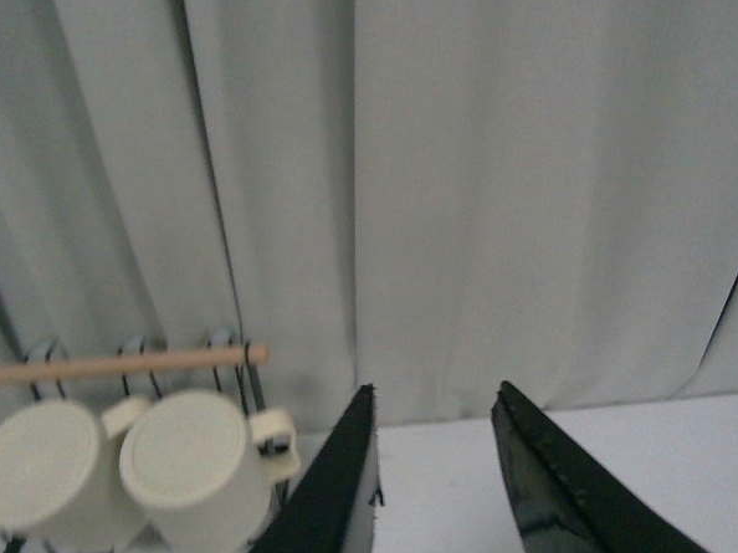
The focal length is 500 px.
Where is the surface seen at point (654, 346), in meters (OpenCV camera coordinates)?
(0.260, 0.064, 0.445)

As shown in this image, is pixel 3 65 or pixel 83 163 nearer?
pixel 3 65

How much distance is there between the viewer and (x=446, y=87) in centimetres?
30.7

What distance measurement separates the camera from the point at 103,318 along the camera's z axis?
37.3 centimetres

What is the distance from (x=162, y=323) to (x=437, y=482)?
0.25 m

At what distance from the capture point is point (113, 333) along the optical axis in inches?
14.92

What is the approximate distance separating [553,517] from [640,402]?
17.44 inches

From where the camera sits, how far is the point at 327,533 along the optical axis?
62 mm

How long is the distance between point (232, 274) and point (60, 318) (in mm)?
129

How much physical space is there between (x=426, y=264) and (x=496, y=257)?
5.6 centimetres

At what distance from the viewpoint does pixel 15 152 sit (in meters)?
0.33

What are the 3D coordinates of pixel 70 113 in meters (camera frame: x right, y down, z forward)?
(-0.200, -0.109, 0.331)

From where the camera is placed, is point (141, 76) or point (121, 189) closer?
point (141, 76)

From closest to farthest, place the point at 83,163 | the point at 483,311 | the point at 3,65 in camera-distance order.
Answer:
the point at 3,65
the point at 83,163
the point at 483,311

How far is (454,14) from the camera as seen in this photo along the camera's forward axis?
0.28 meters

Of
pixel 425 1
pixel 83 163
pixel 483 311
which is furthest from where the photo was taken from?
pixel 483 311

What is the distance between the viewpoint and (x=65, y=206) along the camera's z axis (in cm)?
35.1

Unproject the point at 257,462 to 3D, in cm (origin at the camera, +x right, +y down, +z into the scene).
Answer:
(-6.9, 11.6, 30.6)

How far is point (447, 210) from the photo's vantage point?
14.17 inches

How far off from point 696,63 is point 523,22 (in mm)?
119

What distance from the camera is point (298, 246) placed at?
366 mm

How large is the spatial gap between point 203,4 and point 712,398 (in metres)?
0.51
